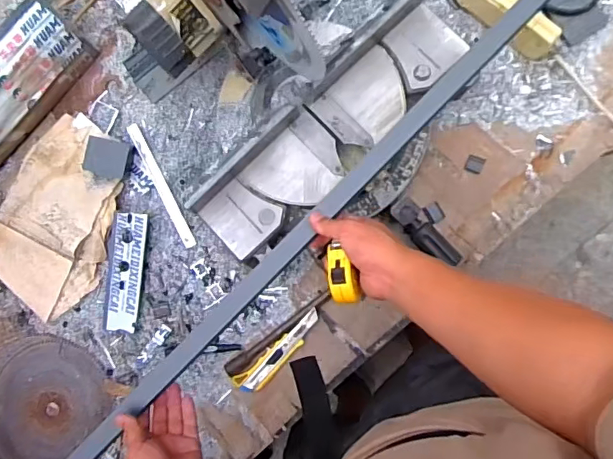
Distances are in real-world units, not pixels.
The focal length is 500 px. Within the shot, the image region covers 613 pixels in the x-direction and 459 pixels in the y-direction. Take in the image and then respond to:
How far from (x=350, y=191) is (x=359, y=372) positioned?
776mm

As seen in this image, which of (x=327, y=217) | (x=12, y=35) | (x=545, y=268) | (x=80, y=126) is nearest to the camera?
(x=327, y=217)

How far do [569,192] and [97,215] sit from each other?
4.247 ft

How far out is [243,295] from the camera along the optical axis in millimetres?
693

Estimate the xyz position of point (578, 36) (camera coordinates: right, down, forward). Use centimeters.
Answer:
(42.1, -30.3, 84.7)

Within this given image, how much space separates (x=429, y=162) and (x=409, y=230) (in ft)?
0.411

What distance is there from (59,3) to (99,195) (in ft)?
1.166

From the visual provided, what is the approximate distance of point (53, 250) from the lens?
865 millimetres

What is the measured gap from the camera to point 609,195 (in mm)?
1524

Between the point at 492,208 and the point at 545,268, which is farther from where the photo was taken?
the point at 545,268

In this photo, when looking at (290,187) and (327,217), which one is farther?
(290,187)

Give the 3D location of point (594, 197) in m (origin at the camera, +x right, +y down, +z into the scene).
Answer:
(0.793, -0.092, 1.528)

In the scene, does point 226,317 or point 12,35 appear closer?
point 226,317

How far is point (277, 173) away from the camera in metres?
0.787

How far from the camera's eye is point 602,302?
1477mm

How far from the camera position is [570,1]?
32.84 inches

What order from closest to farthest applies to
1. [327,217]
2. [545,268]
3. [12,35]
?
[327,217], [12,35], [545,268]

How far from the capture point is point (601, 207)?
1530mm

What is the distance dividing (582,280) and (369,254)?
1164mm

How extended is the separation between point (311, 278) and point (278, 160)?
0.205 meters

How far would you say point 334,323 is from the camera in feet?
2.771

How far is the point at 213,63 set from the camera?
0.859m

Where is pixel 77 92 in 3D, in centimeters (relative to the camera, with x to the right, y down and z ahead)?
(-41.3, -24.7, 86.2)
